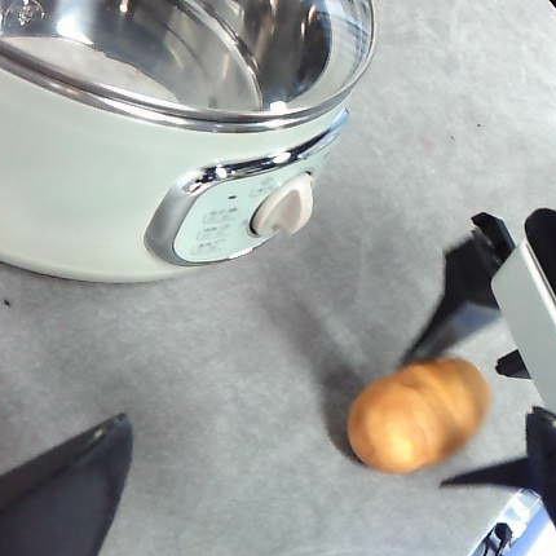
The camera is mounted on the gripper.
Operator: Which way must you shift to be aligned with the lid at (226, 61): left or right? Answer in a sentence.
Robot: Aligning the TCP with the lid at (226, 61) requires a shift to the left.
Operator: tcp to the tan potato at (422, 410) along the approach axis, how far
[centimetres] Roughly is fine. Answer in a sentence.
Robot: Ignoring sideways offset, the tan potato at (422, 410) is ahead of the fingertips along the gripper's axis by 17 centimetres.
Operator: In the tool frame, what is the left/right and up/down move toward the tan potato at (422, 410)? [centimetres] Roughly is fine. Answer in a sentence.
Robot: It's 5 centimetres right and 10 centimetres down in the gripper's frame.
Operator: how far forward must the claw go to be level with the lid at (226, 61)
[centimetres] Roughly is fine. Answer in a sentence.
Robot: The forward offset of the lid at (226, 61) from the gripper's fingertips along the tool axis is 30 centimetres.
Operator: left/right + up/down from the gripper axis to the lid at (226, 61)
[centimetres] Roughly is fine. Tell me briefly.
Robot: Shift 7 centimetres left and 9 centimetres up.
